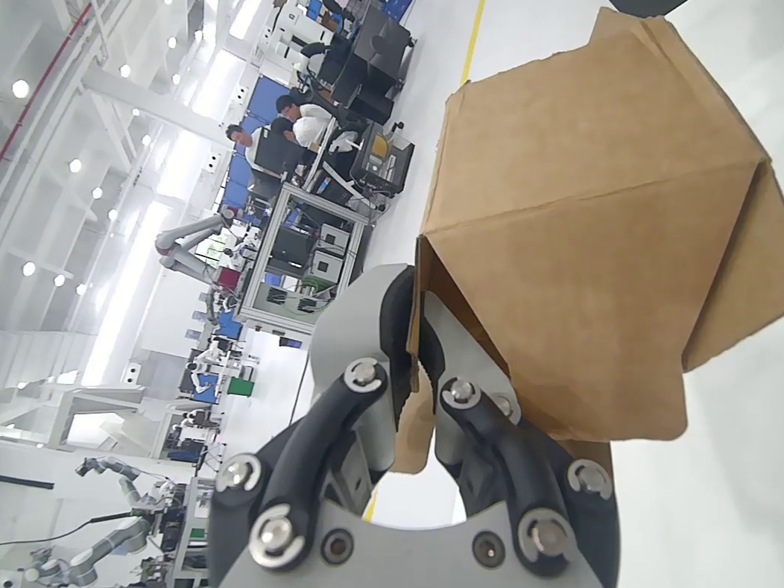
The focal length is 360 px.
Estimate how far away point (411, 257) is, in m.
2.471
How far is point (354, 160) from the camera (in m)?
3.025
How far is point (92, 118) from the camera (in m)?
5.255
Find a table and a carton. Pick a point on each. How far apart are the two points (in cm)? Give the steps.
Table: pixel (769, 498), depth ~ 25.1 cm
Carton: pixel (591, 198), depth ~ 8.6 cm
Difference in the image plane ~ 29.3 cm
Depth difference = 25.1 - 8.6 = 16.5 cm
Straight-line distance = sqrt(difference in the image plane**2 + depth difference**2) = sqrt(29.3**2 + 16.5**2) = 33.6 cm
